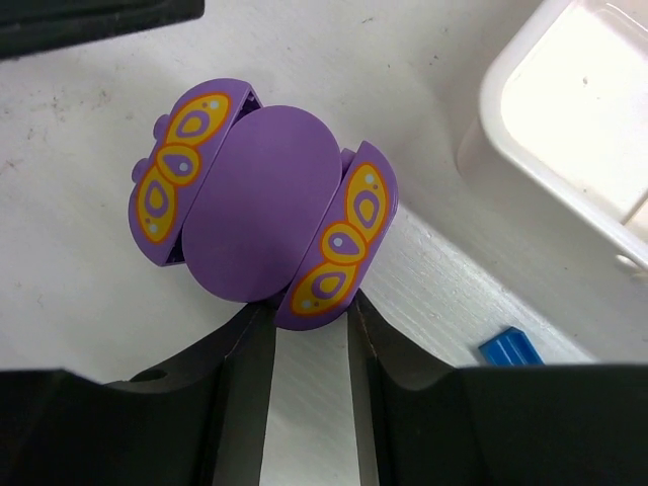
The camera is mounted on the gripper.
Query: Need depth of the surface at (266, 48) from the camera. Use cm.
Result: 15.2 centimeters
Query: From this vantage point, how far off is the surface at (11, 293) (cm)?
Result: 16.0 centimeters
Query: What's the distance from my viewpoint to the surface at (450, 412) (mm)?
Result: 35 millimeters
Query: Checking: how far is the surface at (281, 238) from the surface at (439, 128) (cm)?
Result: 7.6 centimeters
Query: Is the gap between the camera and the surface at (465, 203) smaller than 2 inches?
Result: No
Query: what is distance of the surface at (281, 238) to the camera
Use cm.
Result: 12.0 centimeters
